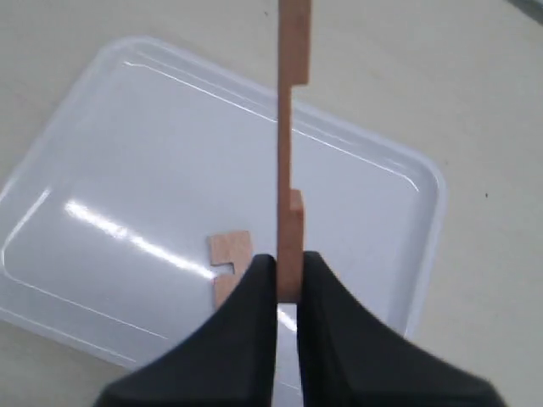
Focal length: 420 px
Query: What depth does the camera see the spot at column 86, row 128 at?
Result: 283 millimeters.
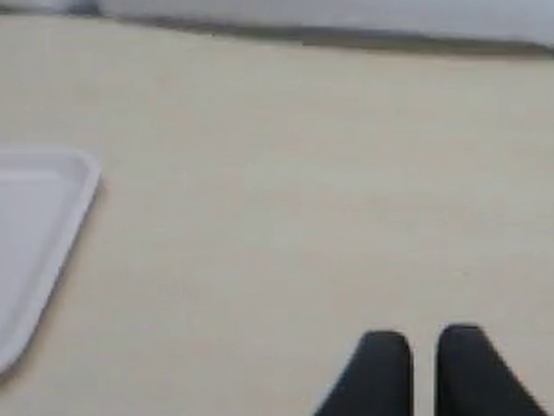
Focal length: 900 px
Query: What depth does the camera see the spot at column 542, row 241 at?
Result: 472 millimeters.
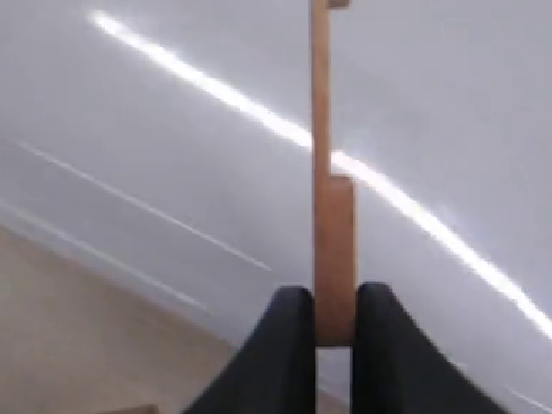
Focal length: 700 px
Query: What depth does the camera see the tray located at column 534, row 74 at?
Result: 194 millimeters.
